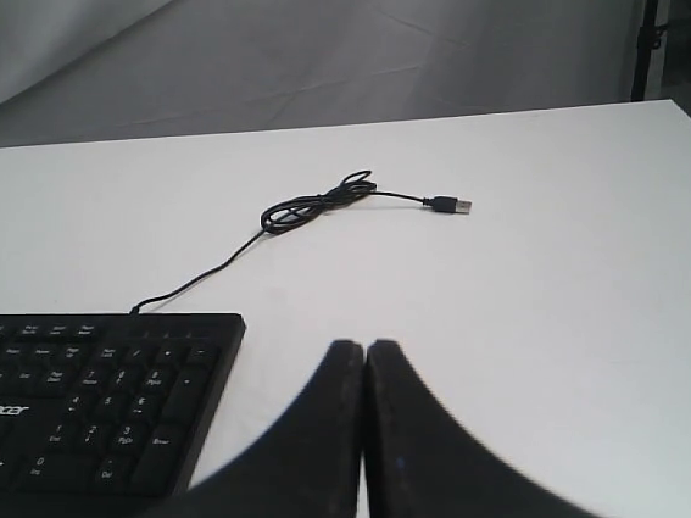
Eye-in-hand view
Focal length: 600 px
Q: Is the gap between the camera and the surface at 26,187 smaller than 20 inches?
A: No
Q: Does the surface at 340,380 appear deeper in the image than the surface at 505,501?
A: Yes
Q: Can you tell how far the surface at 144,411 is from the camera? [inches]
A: 12.8
